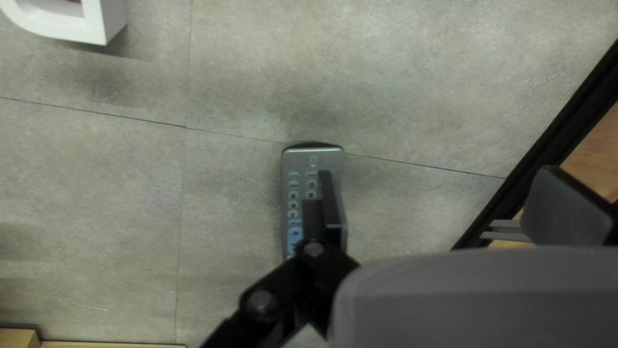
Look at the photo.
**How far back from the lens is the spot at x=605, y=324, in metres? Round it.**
Around 0.07 metres.

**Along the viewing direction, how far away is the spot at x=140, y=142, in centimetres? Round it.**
Looks like 27 centimetres.

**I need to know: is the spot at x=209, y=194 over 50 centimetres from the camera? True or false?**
False

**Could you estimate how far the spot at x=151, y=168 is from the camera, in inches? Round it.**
It's 11 inches away.

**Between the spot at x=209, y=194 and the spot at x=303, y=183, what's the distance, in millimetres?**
Around 92 millimetres, point to point.

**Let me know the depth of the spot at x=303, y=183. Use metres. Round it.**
About 0.28 metres from the camera.

